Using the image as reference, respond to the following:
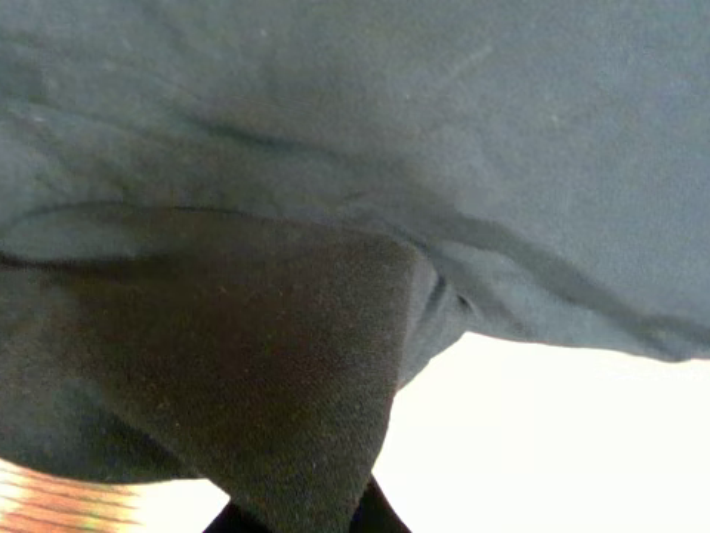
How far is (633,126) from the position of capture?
0.228 metres

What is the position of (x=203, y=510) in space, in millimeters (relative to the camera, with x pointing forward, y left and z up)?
(239, 78, -125)

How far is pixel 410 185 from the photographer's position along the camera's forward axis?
0.694ft

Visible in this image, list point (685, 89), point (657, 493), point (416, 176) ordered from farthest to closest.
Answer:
point (657, 493) → point (685, 89) → point (416, 176)

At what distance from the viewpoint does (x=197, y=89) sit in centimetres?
19.8

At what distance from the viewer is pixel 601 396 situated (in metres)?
0.258

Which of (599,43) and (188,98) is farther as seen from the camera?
(599,43)

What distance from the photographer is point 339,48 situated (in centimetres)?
20.3

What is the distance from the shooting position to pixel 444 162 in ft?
0.702

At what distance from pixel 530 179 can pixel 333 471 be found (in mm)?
184

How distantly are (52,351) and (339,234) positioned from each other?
0.124 metres

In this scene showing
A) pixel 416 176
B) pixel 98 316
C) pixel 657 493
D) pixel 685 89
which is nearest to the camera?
pixel 98 316

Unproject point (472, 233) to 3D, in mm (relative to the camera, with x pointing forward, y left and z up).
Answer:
(219, -52, 15)

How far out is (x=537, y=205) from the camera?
220mm

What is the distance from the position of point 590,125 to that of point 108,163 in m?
0.214

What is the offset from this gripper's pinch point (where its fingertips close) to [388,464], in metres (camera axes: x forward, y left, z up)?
(0.155, -0.026, -0.068)

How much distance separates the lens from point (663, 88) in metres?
0.231

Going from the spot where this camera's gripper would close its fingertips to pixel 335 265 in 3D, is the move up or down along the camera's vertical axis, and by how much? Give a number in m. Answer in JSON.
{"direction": "up", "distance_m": 0.034}

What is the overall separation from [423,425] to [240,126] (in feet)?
0.558

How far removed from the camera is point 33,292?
0.188 metres

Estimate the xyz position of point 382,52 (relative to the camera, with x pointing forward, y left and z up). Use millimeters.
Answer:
(207, -11, 91)

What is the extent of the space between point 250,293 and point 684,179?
0.201 m

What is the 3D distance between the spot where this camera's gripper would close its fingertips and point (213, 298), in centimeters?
10.5

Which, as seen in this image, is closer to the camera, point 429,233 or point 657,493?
point 429,233

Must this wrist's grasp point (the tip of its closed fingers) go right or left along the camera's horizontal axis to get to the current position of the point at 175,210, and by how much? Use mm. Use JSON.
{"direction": "left", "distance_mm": 70}

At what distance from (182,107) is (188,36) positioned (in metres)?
0.029
